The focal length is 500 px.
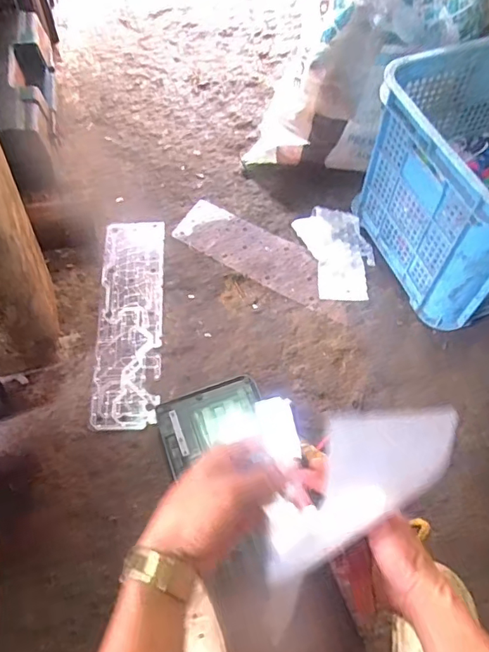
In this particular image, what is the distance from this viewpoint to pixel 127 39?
1233 millimetres

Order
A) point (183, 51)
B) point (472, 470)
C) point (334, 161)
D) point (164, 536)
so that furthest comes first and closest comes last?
point (183, 51) > point (334, 161) > point (472, 470) > point (164, 536)

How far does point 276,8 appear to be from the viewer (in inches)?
51.54

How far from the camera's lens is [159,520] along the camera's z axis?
37.6 cm

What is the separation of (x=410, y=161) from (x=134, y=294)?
20.37 inches

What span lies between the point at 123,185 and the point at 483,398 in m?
0.79

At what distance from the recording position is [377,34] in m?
0.83

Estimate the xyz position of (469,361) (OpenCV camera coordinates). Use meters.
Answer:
(0.394, 0.062, 0.874)

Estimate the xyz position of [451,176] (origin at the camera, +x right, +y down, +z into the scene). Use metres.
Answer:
(0.288, -0.207, 0.692)

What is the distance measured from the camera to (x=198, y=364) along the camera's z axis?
2.826 feet

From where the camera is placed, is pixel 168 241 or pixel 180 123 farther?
pixel 180 123

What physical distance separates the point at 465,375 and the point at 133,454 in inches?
22.33

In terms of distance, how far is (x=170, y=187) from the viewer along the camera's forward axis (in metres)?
1.03

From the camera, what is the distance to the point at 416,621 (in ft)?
1.40

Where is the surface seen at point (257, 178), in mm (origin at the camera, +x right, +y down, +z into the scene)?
(28, -323, 1087)

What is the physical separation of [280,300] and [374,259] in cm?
20.7

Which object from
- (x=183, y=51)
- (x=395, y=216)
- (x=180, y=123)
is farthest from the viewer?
(x=183, y=51)

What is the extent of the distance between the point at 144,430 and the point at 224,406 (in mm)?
135

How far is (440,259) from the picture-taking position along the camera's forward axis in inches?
31.55

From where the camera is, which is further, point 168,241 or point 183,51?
point 183,51

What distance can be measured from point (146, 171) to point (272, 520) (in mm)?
834

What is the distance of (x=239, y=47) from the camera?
125.9cm

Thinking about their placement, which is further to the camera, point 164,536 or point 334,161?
point 334,161
